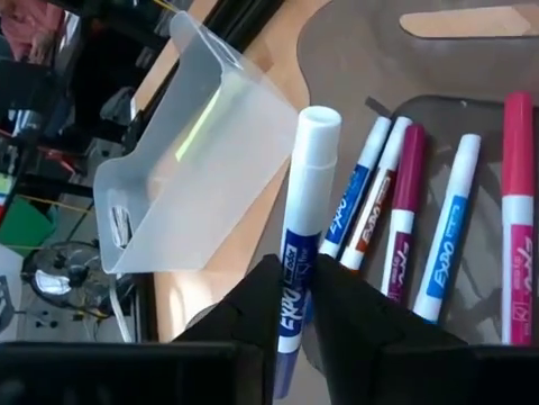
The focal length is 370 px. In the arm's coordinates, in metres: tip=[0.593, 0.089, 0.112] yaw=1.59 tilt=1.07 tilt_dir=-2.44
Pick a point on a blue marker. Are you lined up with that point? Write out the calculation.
Blue marker: at (303, 214)
Where the gripper would land if lowered straight down: (437, 299)
Error right in the image ≈ 0.019 m, ignoring height (the point only appears left of the landing spot because of the viewpoint)
Error up in the image ≈ 0.009 m
Image right, in the arm's axes = (cos(yaw), sin(yaw)) = (cos(1.59), sin(1.59)) = (-0.019, 1.000)
Image up, in the arm's axes = (-sin(yaw), cos(yaw)) = (-1.000, -0.019)
Move = error right × image right + error up × image up = 0.019 × (-0.019, 1.000) + 0.009 × (-1.000, -0.019) = (-0.009, 0.019) m
Goal = tip + move = (0.593, 0.089) + (-0.009, 0.019) = (0.584, 0.108) m
Distance to move = √((-0.009)² + 0.019²) = 0.021 m
Lined up (within 0.02 m)? 0.021 ≥ 0.02, so no
